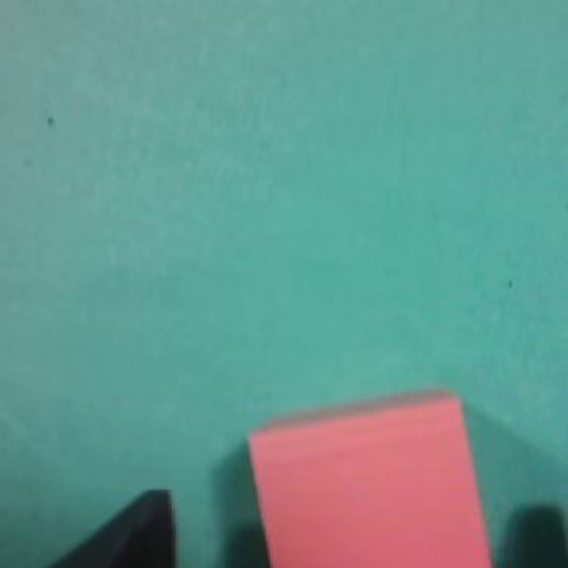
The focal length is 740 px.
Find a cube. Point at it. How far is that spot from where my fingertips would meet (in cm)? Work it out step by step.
Where the fingertips would meet: at (369, 493), depth ≈ 12.1 cm
Cube: at (369, 512), depth ≈ 11.0 cm
Ahead = object depth - fingertip depth = 11.0 - 12.1 = -1.1 cm
Right of the fingertips ≈ 0.0 cm
Down from the fingertips ≈ 0.0 cm
Total distance = √(ahead² + right² + down²) = √((-1.1)² + 0.0² + 0.0²) = 1.1 cm
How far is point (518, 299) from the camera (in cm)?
13.7
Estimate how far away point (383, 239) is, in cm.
13.6
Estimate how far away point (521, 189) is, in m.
0.136
